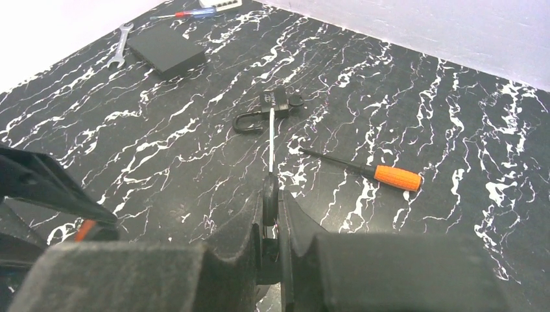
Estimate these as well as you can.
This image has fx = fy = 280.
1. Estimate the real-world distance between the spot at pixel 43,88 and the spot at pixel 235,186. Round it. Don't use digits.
Forty-seven centimetres
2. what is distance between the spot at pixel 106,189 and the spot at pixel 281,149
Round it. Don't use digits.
Twenty-eight centimetres
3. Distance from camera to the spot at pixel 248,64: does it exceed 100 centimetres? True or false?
False
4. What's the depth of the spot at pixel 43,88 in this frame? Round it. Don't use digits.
Fifty-seven centimetres
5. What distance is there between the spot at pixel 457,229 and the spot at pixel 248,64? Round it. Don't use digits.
Forty-eight centimetres
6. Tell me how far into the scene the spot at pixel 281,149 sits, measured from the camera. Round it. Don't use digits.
Forty-six centimetres
